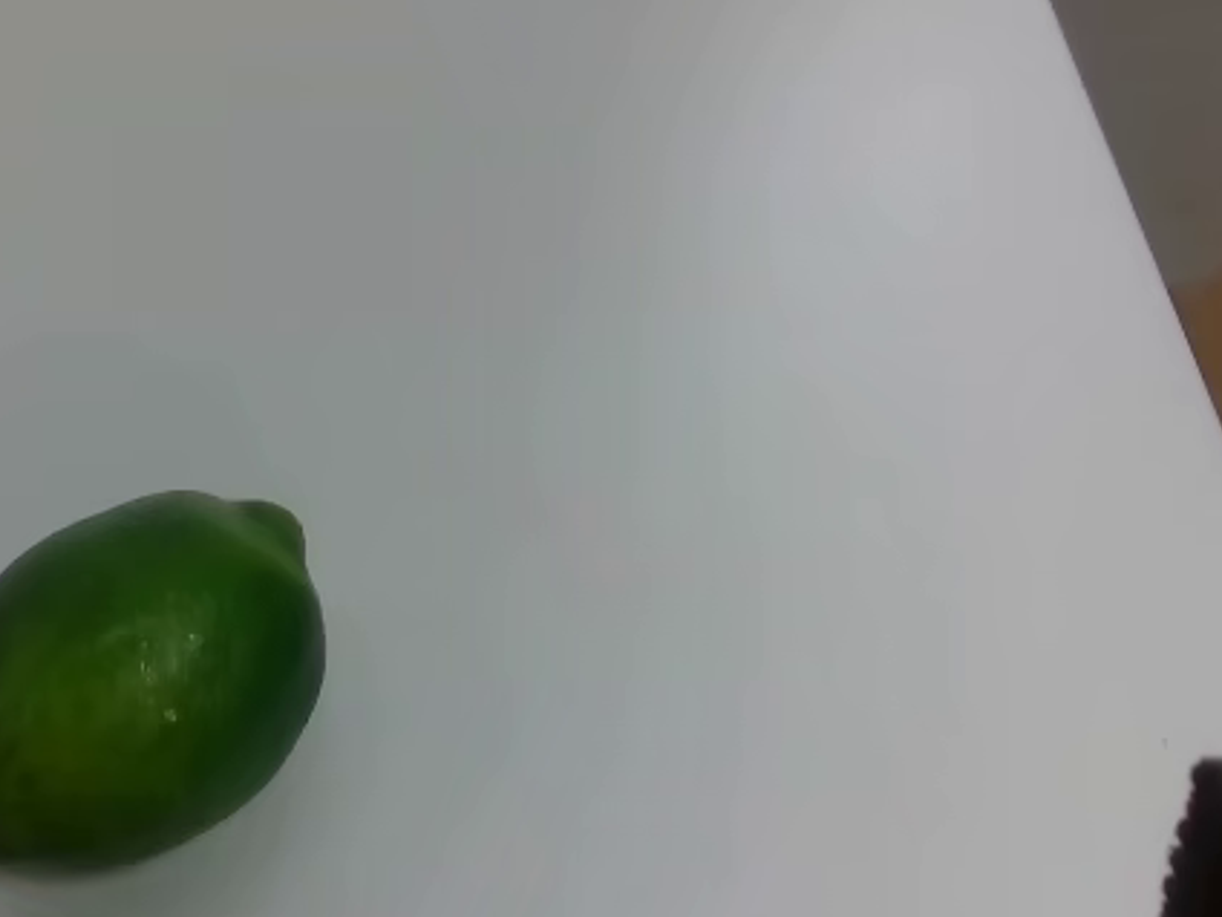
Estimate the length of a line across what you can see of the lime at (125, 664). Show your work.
True size ≈ 7.3 cm
Edges: (125, 506), (125, 863)
Size in pixels = 863 − 506 = 357 px
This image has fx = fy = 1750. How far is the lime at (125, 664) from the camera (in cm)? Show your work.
Depth = focal length × true size / size in pixels = 1750 × 7.3 / 357 = 35.8 cm
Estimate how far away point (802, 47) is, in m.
0.514
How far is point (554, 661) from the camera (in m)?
0.406
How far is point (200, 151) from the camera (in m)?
0.489
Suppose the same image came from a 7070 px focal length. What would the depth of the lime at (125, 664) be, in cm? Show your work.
Depth = focal length × true size / size in pixels = 7070 × 7.3 / 357 = 144.6 cm
